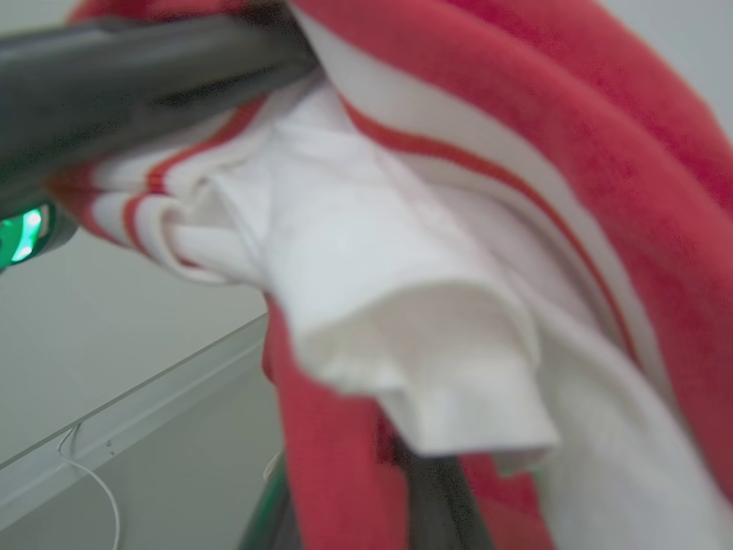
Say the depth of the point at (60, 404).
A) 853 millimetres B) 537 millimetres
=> B
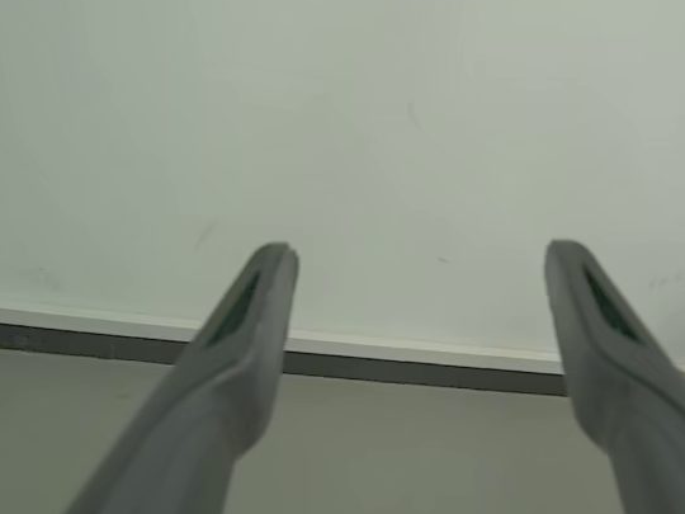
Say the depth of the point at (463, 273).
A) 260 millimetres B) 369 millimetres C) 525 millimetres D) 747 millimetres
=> D
